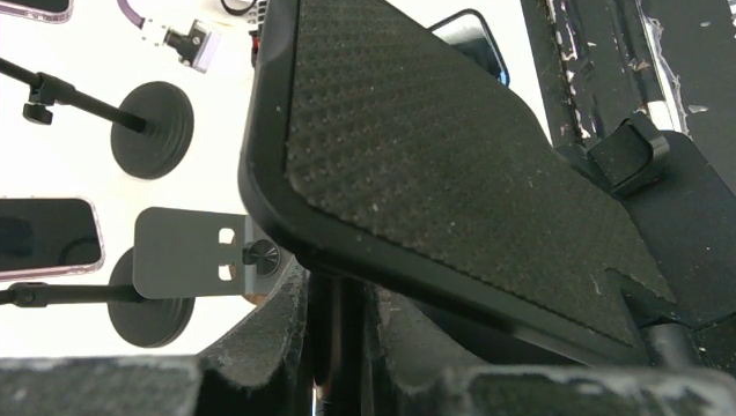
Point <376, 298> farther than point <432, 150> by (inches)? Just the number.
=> 1.3
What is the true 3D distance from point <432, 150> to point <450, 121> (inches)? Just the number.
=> 0.4
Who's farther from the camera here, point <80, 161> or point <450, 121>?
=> point <80, 161>
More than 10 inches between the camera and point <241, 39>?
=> Yep
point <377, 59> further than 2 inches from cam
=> Yep
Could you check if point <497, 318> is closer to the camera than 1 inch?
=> Nope
